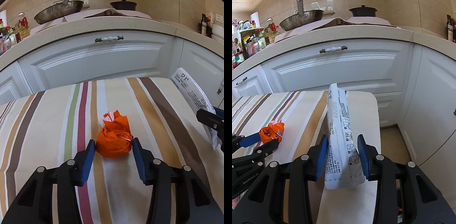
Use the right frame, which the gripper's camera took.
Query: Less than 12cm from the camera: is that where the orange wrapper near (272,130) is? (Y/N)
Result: N
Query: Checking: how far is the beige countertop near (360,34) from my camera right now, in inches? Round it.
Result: 14
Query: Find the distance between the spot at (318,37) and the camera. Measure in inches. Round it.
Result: 14
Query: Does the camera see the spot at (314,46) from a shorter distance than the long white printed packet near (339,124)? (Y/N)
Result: N
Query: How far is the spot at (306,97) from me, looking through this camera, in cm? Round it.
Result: 27
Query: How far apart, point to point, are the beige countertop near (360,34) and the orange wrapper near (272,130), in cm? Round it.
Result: 45
